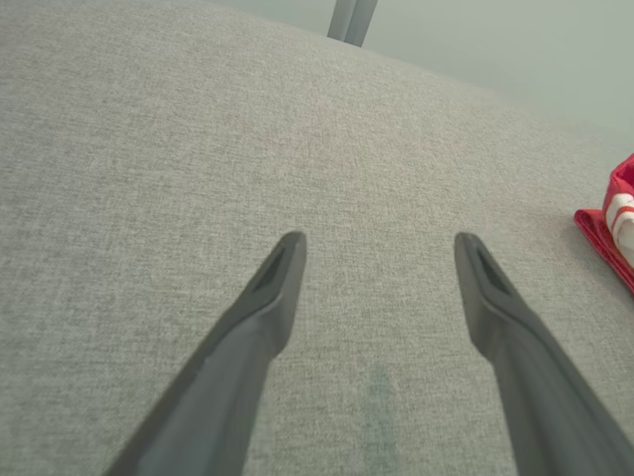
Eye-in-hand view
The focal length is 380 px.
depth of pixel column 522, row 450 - 64 mm
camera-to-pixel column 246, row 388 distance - 75 mm
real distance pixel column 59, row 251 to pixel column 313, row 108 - 156 mm
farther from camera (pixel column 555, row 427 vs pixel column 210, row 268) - pixel column 210, row 268
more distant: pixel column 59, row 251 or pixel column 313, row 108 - pixel column 313, row 108
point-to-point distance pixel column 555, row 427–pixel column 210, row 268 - 119 mm
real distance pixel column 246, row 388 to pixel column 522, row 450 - 53 mm
